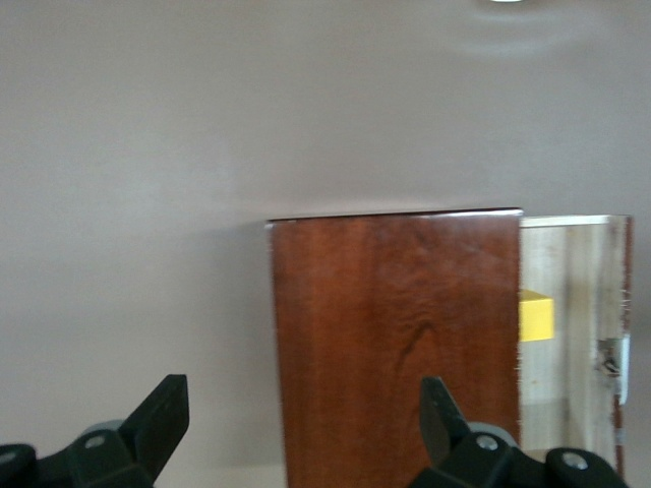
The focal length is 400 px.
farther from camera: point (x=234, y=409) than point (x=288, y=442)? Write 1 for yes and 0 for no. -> 1
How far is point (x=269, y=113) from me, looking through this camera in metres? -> 0.592m
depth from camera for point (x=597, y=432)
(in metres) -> 0.472m
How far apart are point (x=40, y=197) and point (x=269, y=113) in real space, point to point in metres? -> 0.374m
